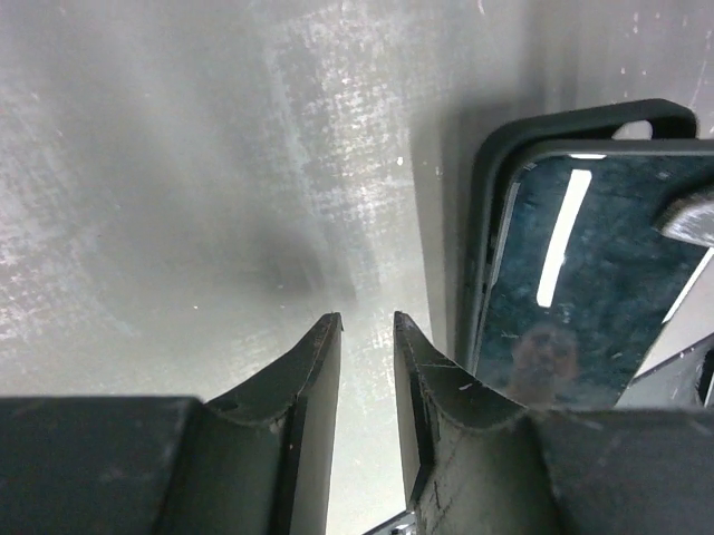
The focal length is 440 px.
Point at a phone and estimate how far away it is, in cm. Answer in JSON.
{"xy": [586, 281], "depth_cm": 15.0}
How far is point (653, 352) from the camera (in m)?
0.279
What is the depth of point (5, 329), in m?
0.119
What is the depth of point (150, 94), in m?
0.110
